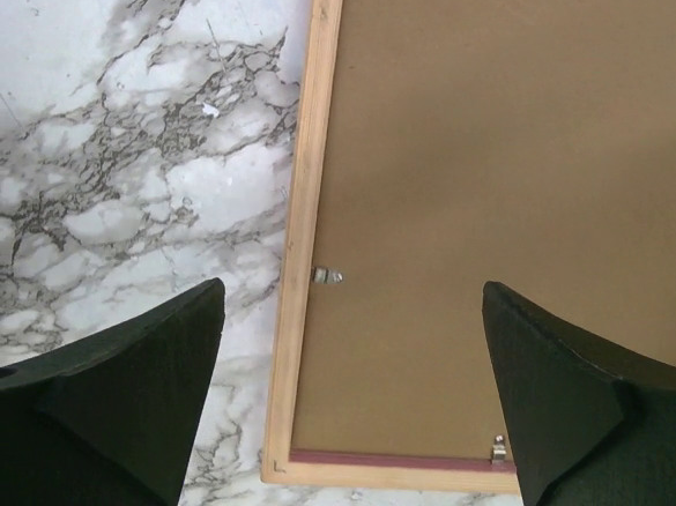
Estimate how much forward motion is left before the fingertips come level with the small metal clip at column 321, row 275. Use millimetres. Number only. 61
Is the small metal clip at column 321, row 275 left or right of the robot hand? left
